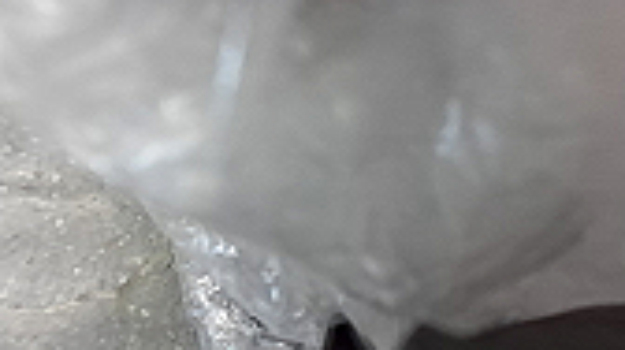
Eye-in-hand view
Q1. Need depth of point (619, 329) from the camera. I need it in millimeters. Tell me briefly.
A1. Somewhere near 109 mm.

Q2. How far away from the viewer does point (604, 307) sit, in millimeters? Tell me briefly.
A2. 116 mm from the camera.

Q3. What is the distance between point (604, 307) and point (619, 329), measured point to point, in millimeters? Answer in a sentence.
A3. I get 8 mm.

